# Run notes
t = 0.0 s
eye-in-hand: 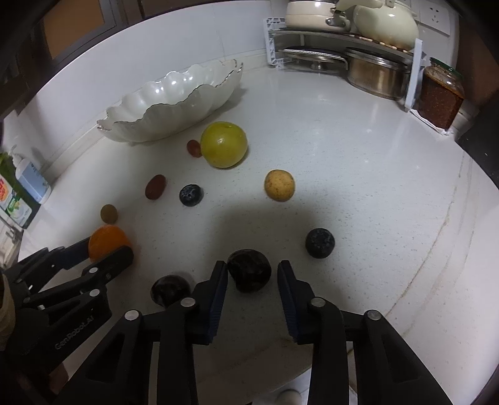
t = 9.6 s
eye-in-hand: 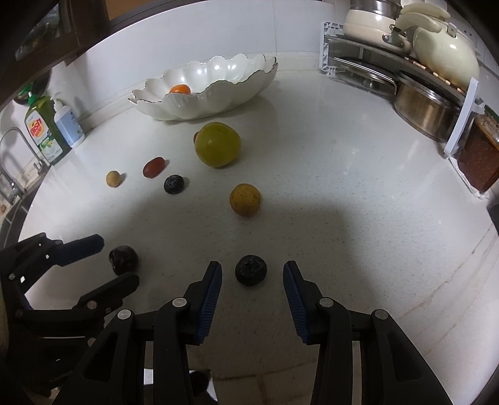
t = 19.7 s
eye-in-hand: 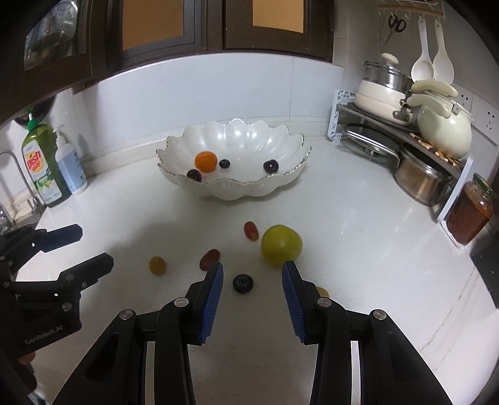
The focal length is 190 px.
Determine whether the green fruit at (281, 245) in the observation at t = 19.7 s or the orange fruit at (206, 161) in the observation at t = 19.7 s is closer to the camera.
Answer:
The green fruit, I think.
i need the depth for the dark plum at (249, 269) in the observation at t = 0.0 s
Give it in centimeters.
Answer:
11.4 centimeters or so.
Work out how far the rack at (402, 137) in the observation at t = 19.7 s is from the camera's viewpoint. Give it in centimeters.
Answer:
The camera is 29.7 centimeters from the rack at (402, 137) in the observation at t = 19.7 s.
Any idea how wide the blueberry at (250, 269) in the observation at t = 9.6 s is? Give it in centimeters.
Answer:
I'd say 2.3 centimeters.
